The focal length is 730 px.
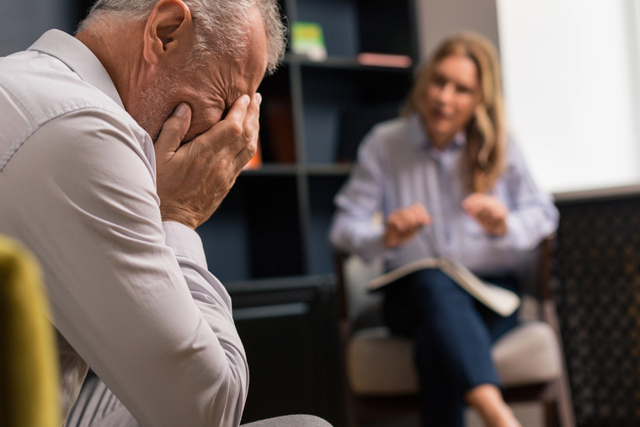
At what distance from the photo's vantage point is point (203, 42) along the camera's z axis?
2.86 ft

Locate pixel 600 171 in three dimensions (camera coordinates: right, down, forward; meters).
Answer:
(1.18, -0.18, 3.10)

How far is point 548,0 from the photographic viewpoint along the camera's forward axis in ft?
9.82

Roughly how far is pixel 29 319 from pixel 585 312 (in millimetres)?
2605

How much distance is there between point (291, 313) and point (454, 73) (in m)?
0.96

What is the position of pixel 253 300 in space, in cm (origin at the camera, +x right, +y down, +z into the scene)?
(-22, 29, 242)

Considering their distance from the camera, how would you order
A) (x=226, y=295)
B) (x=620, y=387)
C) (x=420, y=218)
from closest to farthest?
(x=226, y=295), (x=420, y=218), (x=620, y=387)

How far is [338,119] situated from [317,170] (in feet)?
1.62

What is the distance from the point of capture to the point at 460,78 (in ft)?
7.52

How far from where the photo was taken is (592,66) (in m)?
3.14

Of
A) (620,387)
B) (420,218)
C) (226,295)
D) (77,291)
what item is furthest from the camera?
(620,387)

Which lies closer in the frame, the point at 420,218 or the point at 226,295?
the point at 226,295

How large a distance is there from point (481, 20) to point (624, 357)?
54.3 inches

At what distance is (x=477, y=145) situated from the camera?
233cm

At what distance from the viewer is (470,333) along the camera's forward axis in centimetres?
188

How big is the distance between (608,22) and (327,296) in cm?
176

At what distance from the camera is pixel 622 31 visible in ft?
10.7

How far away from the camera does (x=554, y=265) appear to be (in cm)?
268

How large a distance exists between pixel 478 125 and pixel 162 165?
1599 mm

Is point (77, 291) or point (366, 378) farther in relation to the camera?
point (366, 378)

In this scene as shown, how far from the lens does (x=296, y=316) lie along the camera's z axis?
2.51m

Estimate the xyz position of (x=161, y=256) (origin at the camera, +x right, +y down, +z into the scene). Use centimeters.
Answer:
(-14, 4, 65)

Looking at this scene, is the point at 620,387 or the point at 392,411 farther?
the point at 620,387
